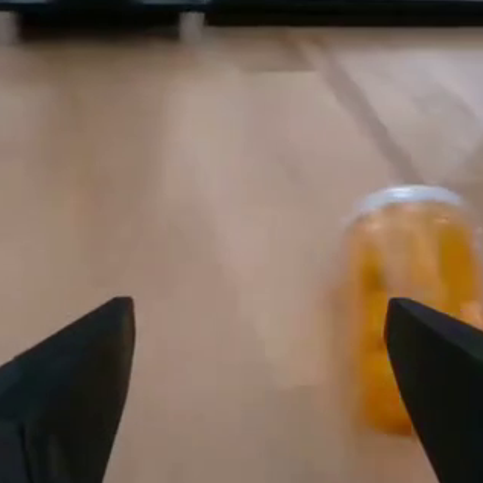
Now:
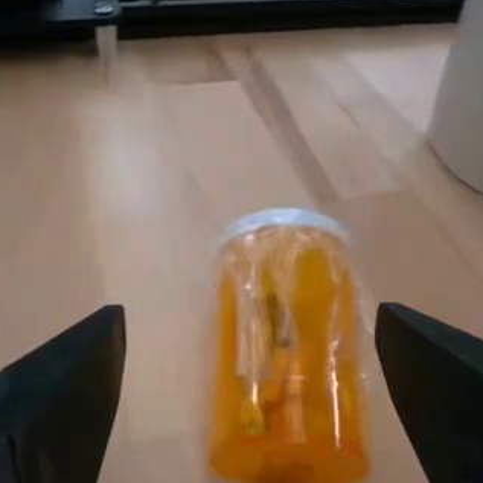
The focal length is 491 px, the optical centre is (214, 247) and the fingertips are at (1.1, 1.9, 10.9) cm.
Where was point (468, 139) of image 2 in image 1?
out of view
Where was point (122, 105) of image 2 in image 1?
[209, 88]
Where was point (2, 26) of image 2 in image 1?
[97, 6]
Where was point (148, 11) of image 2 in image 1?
[229, 0]
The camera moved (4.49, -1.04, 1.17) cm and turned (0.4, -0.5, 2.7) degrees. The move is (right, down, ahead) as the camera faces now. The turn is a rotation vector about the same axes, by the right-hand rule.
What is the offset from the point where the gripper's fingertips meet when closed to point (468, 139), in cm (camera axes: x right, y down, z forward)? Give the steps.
Same point in image 1: out of view, so can't triangulate
Depth ≈ 22.1 cm
Right of the camera = (x - centre x) × depth / focal length = (468 - 214) × 22.1 / 491 = 11.4 cm
Down from the camera = (y - centre y) × depth / focal length = (139 - 247) × 22.1 / 491 = -4.9 cm
Offset = (right, down, depth) - fingertips = (11.4, -4.9, 22.1) - (1.1, 1.9, 10.9) = (10.3, -6.8, 11.2) cm
Between the fingers? no
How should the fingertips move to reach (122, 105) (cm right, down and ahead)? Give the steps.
Same point in image 1: (209, 88)
Lens distortion: small
Corrected for the turn = (209, 88) rotated by (-0.4, 0.5, -2.7) degrees = (206, 92)
Shift in x = 206 - 122 = 84 px
Pixels from centre = 206 - 214 = -8 px
Depth = (focal length × move right - pixels from centre × move ahead) / shift = (491 × 4.49 - (-8) × 1.17) / 84 = (2204.59 - (-9.36)) / 84 = 2213.95 / 84 = 26.4 cm
Right of the camera = (x - centre x) × depth / focal length = (122 - 214) × 26.4 / 491 = -4.9 cm
Down from the camera = (y - centre y) × depth / focal length = (105 - 247) × 26.4 / 491 = -7.6 cm
Offset = (right, down, depth) - fingertips = (-4.9, -7.6, 26.4) - (1.1, 1.9, 10.9) = (-6.0, -9.5, 15.5) cm
Between the fingers? no
